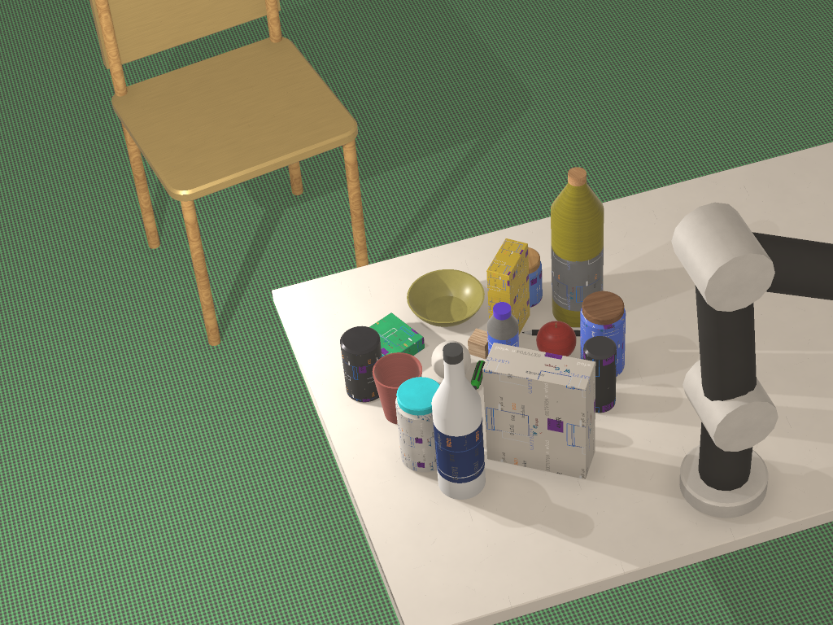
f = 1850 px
Prompt: Is the box at (510, 280) more than 1 meter from where the picture was taken?
Response: yes

Prompt: Is pixel (329, 271) more than 3.5 meters from where the picture was taken?
Response: yes

Prompt: Is the cup at (392, 378) more than 4.5 meters from where the picture was taken?
Response: no

Prompt: Is the bowl at (446, 297) more than 5.8 meters from where the picture was taken?
Response: no

